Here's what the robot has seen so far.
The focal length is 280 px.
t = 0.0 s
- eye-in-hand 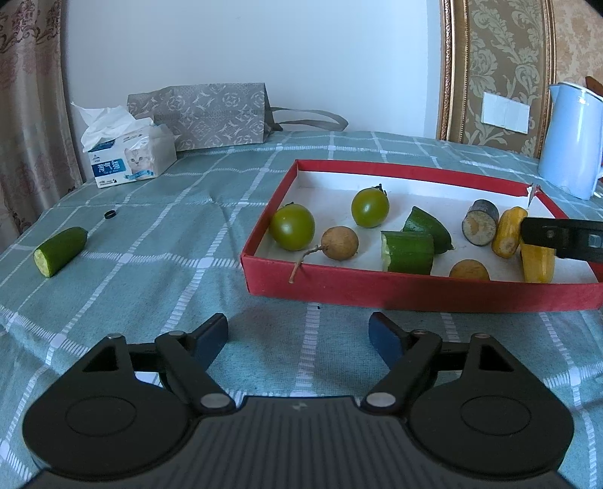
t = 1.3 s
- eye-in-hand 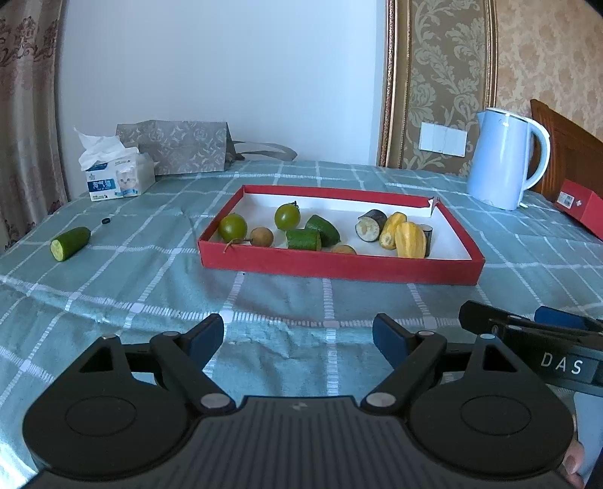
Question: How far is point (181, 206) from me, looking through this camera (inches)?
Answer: Approximately 17.5 in.

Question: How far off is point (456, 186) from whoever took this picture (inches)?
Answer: Approximately 25.1 in.

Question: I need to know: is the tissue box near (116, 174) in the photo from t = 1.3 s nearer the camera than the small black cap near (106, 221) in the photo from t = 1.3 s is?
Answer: Nope.

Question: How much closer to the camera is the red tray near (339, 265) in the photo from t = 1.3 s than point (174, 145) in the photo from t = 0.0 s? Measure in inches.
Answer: 7.6 in.

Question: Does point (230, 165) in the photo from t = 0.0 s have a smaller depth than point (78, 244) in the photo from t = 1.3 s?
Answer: Nope.

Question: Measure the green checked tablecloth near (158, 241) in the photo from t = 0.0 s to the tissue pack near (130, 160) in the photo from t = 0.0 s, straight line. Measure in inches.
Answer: Approximately 8.8 in.

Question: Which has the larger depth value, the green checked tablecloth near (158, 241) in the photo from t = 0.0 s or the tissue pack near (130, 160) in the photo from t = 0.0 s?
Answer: The tissue pack.

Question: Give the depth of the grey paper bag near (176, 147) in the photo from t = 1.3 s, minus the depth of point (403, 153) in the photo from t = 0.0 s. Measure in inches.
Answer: 4.9 in.

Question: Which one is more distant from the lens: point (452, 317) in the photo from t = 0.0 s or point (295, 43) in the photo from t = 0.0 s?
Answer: Point (295, 43) in the photo from t = 0.0 s.

